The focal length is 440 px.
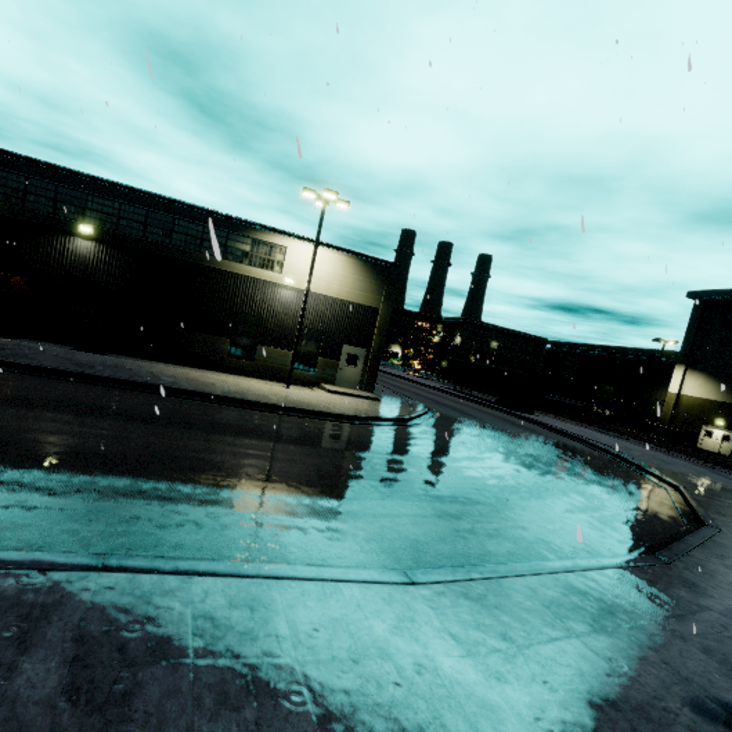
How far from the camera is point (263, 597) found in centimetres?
461

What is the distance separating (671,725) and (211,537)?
18.3 feet

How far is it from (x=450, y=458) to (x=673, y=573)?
764cm

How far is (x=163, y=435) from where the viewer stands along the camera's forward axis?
10.4 metres

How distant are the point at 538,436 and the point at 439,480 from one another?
1741 centimetres

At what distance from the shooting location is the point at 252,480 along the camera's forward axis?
875 cm

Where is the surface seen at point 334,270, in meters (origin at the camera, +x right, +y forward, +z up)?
(-1.83, 25.22, 5.31)

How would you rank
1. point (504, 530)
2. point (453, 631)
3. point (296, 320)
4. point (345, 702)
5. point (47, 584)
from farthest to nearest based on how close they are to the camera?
point (296, 320), point (504, 530), point (453, 631), point (47, 584), point (345, 702)

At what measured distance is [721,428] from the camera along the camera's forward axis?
4309cm

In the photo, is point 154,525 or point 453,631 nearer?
point 453,631

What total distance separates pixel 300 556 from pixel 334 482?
3713mm

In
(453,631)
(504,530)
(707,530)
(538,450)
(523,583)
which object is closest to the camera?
(453,631)

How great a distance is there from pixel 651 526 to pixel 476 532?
672 centimetres

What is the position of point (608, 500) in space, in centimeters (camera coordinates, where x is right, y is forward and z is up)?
(779, 1431, -436)

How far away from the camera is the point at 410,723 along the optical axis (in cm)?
343

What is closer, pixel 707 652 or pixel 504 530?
pixel 707 652

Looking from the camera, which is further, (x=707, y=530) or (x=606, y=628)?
(x=707, y=530)

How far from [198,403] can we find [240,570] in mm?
10880

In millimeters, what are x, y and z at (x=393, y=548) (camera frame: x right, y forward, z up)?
(450, 7173, -3028)

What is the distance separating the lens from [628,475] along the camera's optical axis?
20121 millimetres

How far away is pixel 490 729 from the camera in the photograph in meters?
3.56

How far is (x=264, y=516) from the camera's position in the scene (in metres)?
7.22

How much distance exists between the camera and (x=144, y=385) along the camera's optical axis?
48.9 ft
